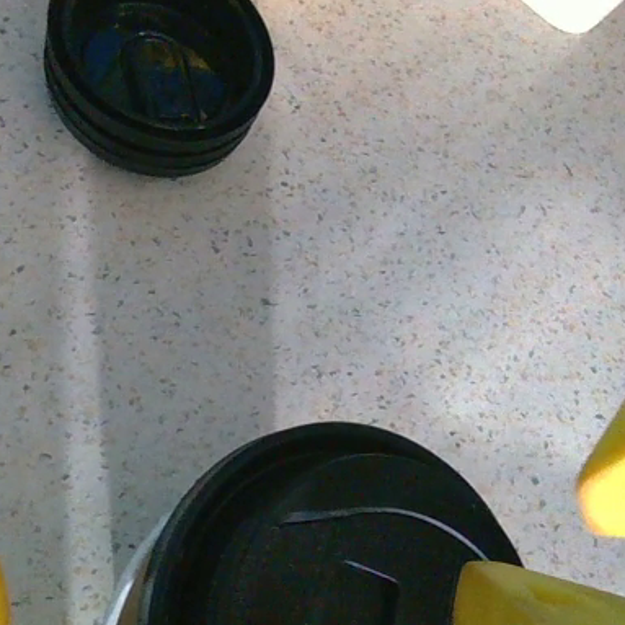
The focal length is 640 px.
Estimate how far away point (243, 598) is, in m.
0.114
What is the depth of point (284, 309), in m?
0.274
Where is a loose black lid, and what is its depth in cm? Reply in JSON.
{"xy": [159, 64], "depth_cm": 26.1}
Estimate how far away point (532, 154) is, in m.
0.331
